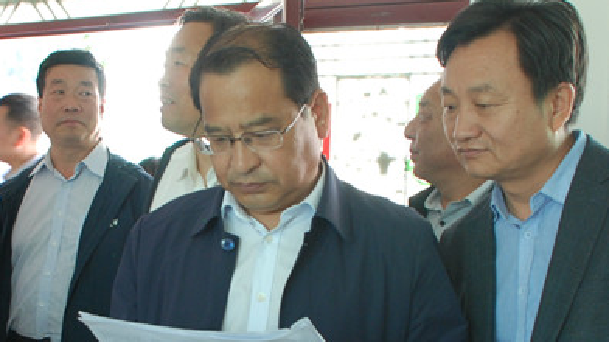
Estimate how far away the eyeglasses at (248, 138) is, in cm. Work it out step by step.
Endpoints: (195, 144), (310, 108)
Actual size ≈ 16.1 cm
Size in pixels = √((310 − 195)² + (144 − 108)²) = 121 px
Focal length ≈ 1170 px
Depth = focal length × actual size ÷ size in pixels = 1170 × 16.1 ÷ 121 = 155.7 cm
